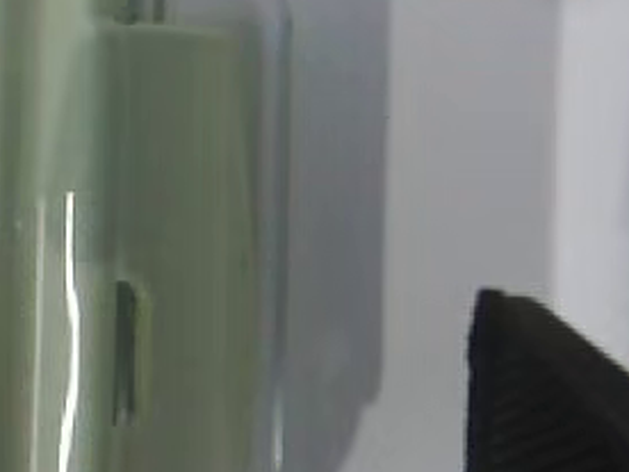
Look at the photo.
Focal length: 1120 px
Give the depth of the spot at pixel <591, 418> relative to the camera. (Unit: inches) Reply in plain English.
In this image, the depth of the spot at pixel <591, 418> is roughly 3.8 in.

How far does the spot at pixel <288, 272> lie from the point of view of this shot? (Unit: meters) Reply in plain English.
The distance from the camera to the spot at pixel <288, 272> is 0.203 m.

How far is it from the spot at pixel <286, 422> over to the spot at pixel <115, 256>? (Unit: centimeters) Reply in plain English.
The actual distance between the spot at pixel <286, 422> and the spot at pixel <115, 256> is close to 7.0 cm.

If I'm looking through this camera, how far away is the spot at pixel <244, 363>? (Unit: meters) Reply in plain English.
The z-distance from the camera to the spot at pixel <244, 363> is 0.168 m.

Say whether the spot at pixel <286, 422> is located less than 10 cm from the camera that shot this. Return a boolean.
False

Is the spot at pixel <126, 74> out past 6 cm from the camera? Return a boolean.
True

